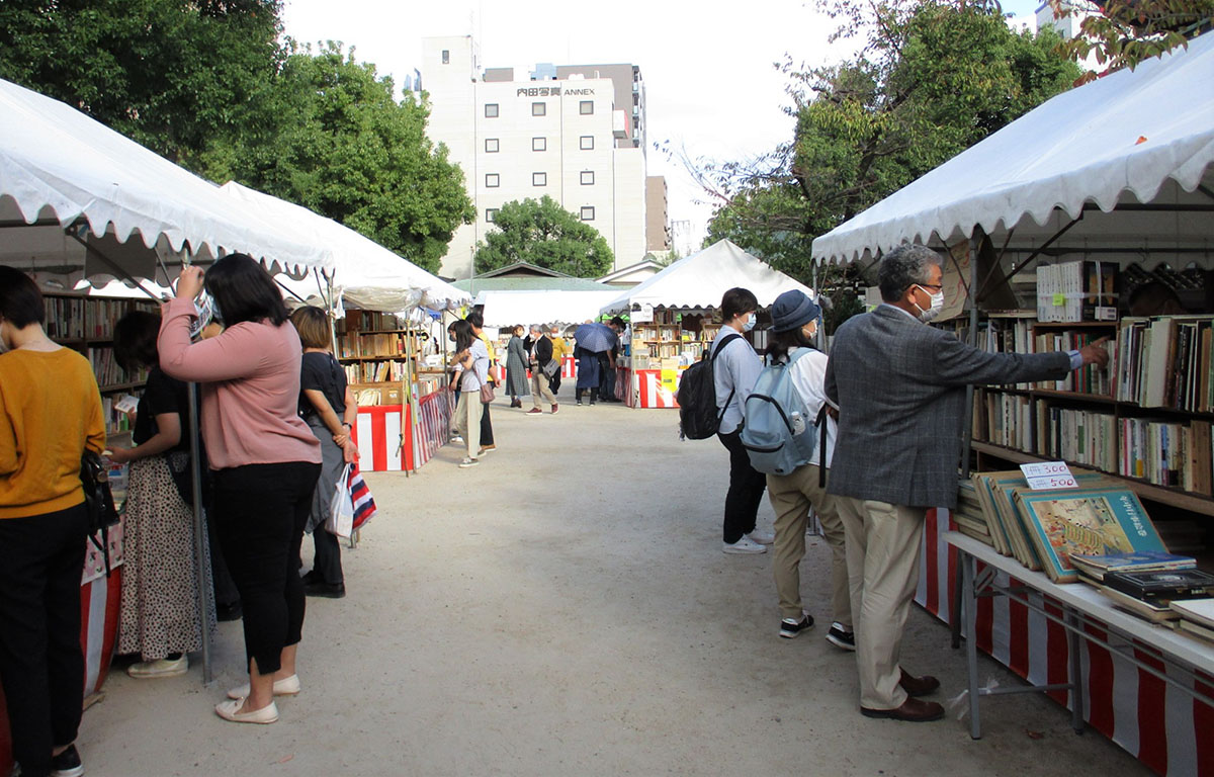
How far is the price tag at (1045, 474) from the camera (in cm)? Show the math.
Edge pixels: (1024, 477), (1073, 474)
Actual size ≈ 17.9 cm
Size in pixels = √((1073 − 1024)² + (477 − 474)²) = 49 px
Focal length ≈ 900 px
Distance = focal length × actual size ÷ size in pixels = 900 × 17.9 ÷ 49 = 328.8 cm
